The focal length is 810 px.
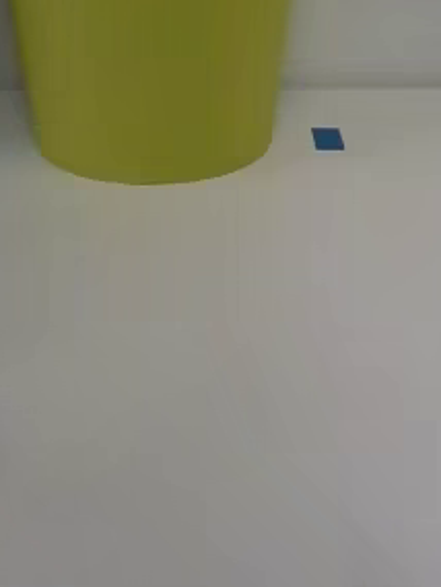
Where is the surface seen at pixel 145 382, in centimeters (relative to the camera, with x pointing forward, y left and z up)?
(32.4, 3.0, -3.4)

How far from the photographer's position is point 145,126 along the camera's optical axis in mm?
447

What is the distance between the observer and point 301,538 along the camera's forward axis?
26.3 cm

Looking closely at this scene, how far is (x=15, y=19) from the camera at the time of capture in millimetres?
450

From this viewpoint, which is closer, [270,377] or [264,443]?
[264,443]

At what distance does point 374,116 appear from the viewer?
57.0cm

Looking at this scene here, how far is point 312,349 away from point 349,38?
13.39 inches

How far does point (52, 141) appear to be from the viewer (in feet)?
1.57

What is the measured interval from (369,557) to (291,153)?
304 millimetres

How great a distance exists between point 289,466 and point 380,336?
87 millimetres

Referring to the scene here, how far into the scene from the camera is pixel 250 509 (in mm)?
272

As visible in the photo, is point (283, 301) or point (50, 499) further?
point (283, 301)

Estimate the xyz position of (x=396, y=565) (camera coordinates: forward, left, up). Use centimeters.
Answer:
(25.6, -5.2, -8.0)

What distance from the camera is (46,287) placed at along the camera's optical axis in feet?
1.24

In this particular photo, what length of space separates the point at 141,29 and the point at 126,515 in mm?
255

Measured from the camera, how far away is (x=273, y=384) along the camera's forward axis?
1.067ft

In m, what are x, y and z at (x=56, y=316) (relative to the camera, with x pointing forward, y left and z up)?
(0.358, 0.073, -0.010)

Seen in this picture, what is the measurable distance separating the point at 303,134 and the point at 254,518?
0.33 m

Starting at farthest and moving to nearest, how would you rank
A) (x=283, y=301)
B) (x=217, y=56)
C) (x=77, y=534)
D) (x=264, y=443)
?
(x=217, y=56) → (x=283, y=301) → (x=264, y=443) → (x=77, y=534)

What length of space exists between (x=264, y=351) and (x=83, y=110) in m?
0.19

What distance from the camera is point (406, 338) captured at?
35.2 centimetres

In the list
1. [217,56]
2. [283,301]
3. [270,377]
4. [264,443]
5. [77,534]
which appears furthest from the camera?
[217,56]

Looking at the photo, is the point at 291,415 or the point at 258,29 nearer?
the point at 291,415
